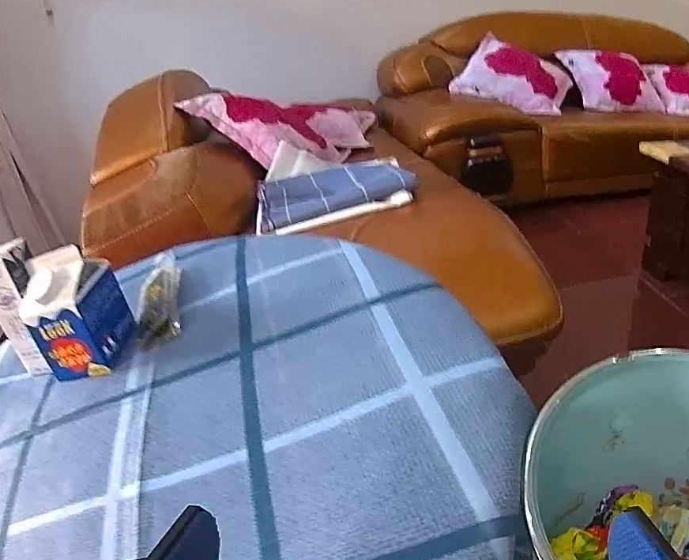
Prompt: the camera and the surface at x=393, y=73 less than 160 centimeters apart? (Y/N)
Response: N

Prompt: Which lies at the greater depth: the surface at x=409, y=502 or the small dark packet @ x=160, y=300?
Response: The small dark packet @ x=160, y=300

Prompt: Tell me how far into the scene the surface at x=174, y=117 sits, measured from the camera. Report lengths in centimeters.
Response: 132.3 centimeters

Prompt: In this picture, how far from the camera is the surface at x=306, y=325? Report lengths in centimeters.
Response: 37.3 centimeters

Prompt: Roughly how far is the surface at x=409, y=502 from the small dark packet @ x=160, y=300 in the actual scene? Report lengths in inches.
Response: 12.7 inches

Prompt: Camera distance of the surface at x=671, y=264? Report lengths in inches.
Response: 50.3 inches

